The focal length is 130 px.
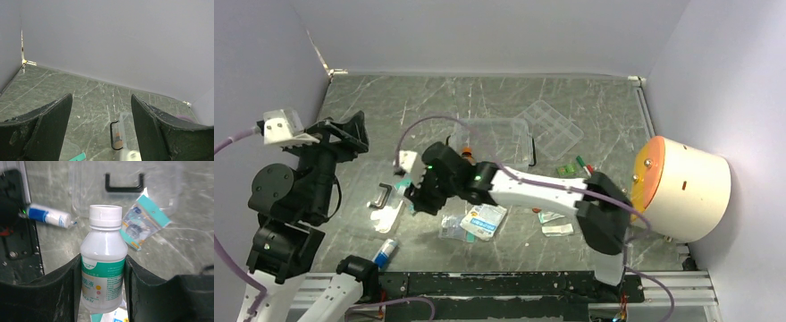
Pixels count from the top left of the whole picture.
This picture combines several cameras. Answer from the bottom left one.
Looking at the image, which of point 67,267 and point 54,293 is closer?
point 54,293

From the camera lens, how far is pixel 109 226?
10.7cm

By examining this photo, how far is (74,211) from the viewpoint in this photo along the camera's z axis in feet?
0.944

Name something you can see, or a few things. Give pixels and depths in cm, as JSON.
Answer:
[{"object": "black handle", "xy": [124, 190], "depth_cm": 26.2}, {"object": "white bottle", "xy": [104, 261], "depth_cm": 10.6}]

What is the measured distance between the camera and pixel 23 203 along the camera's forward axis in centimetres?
28.3

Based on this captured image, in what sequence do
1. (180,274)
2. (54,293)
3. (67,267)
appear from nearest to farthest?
(54,293) → (67,267) → (180,274)

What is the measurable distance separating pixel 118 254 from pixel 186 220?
235 mm

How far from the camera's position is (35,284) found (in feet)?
0.217

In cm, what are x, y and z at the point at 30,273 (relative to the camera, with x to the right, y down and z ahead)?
(-17.0, 7.1, 28.0)

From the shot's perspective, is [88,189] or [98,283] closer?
[98,283]

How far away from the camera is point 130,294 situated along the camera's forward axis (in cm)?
9.2

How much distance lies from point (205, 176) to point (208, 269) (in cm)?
19.8

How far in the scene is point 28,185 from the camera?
0.298 metres

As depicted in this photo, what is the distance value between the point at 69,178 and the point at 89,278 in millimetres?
258

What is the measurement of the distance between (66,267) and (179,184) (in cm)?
29.6

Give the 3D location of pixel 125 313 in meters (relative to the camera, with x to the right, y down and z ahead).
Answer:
(0.030, 0.140, 0.251)

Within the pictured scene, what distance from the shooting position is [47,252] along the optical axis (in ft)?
0.934

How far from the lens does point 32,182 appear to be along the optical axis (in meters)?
0.297
